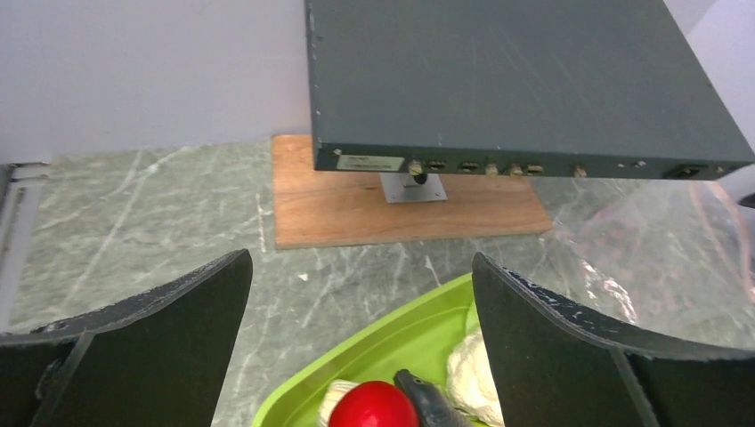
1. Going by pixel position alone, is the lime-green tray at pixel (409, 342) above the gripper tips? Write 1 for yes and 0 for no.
0
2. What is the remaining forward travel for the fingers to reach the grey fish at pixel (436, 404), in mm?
9 millimeters
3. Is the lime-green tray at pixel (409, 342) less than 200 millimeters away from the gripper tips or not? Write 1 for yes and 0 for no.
0
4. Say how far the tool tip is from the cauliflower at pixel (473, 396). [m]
0.309 meters
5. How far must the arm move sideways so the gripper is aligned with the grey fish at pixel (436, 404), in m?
Right 0.063 meters
